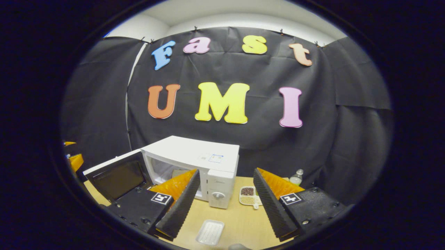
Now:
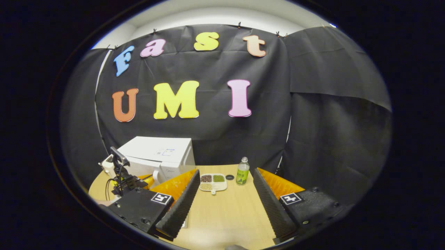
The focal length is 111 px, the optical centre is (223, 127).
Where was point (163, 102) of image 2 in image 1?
[208, 102]
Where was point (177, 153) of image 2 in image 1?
[227, 161]
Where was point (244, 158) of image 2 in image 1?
[300, 170]
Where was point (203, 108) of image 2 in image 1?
[252, 114]
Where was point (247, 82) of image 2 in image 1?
[299, 91]
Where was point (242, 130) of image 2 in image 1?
[290, 142]
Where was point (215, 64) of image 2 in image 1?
[265, 68]
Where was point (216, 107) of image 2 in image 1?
[266, 114]
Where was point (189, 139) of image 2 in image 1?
[237, 147]
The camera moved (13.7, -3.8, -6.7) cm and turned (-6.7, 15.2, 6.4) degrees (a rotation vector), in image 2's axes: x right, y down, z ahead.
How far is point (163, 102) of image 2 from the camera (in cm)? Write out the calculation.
Same point in image 1: (208, 102)
Lens distortion: too large to triangulate
Depth by eye ≈ 72.8 cm
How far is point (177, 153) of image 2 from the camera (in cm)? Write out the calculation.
Same point in image 1: (227, 161)
Lens distortion: too large to triangulate
Depth by eye ≈ 48.2 cm
